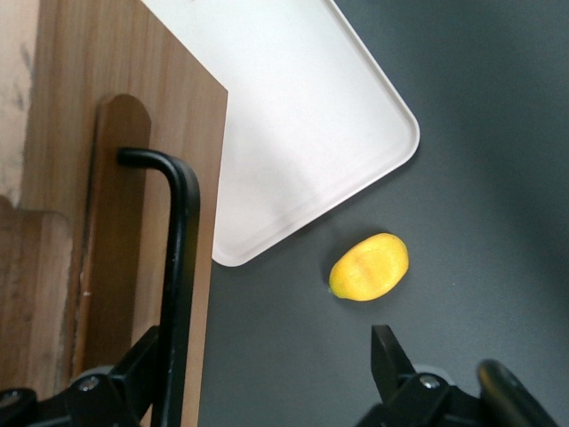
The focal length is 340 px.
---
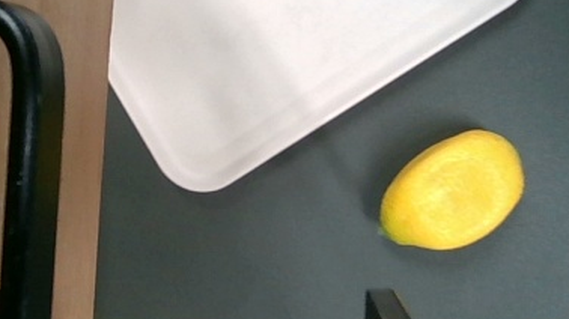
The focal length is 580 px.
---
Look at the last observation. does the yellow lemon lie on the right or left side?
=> right
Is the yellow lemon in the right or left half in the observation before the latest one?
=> right
